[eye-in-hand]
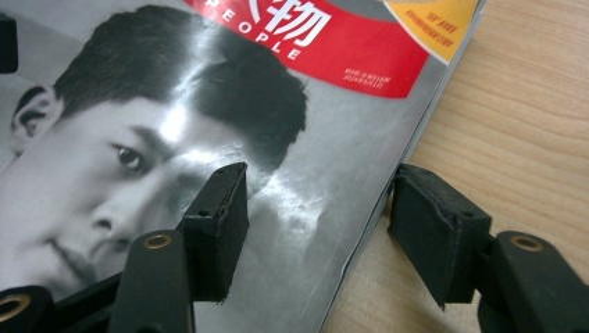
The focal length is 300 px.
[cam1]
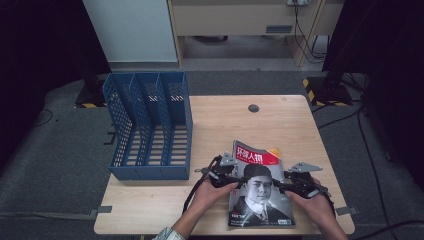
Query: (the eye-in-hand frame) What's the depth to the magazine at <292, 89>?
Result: around 4.8 inches
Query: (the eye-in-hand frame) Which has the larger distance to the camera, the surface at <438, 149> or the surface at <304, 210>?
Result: the surface at <438, 149>
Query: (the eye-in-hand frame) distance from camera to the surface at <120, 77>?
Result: around 5.2 inches
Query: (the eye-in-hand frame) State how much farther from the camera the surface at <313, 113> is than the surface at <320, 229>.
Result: around 0.8 inches
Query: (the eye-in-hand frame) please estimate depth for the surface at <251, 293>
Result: around 3.3 inches
